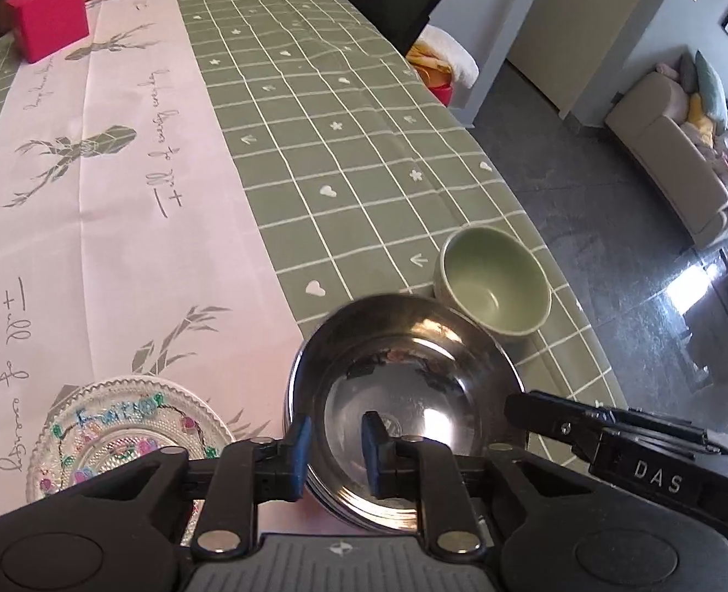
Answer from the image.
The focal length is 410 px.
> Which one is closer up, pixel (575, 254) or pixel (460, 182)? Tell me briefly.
Comparing pixel (575, 254) and pixel (460, 182), the smaller distance from the camera belongs to pixel (460, 182).
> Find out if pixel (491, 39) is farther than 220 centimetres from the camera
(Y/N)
N.
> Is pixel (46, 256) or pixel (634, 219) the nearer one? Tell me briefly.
Pixel (46, 256) and pixel (634, 219) differ in depth, and the closer of them is pixel (46, 256).
